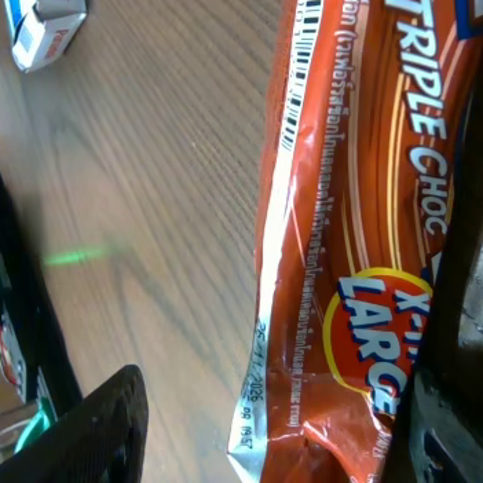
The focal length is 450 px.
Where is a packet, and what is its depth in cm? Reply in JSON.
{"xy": [379, 44], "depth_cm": 6.7}
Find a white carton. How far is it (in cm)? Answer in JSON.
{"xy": [46, 8], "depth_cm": 19.2}
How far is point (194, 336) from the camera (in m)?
0.17
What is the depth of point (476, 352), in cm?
8.1
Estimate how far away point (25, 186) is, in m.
0.37
